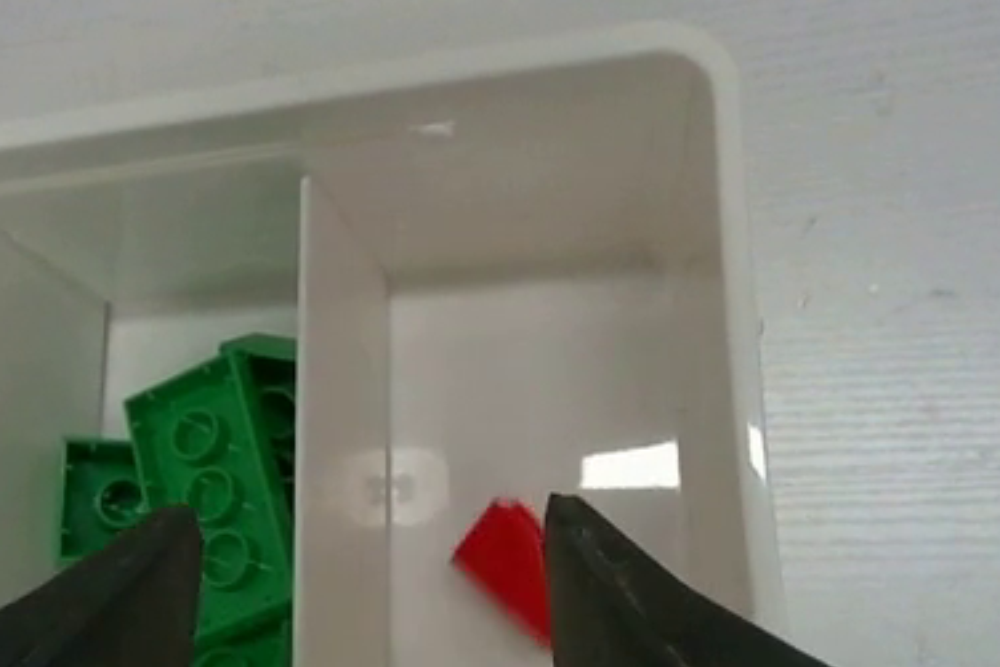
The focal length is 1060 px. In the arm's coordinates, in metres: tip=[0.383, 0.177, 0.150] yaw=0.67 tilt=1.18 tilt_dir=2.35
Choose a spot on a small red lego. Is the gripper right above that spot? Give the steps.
Small red lego: at (501, 551)
Going straight down, the gripper lands at: (519, 596)
Error right in the image ≈ -0.003 m
Error up in the image ≈ 0.012 m
Image right, in the arm's axes = (cos(yaw), sin(yaw)) = (cos(0.67), sin(0.67)) = (0.784, 0.621)
Image up, in the arm's axes = (-sin(yaw), cos(yaw)) = (-0.621, 0.784)
Move = error right × image right + error up × image up = -0.003 × (0.784, 0.621) + 0.012 × (-0.621, 0.784) = (-0.010, 0.008) m
Target = tip + move = (0.383, 0.177) + (-0.010, 0.008) = (0.373, 0.185) m
Distance to move = √((-0.010)² + 0.008²) = 0.013 m
Lined up (within 0.02 m)? 0.013 < 0.02, so yes
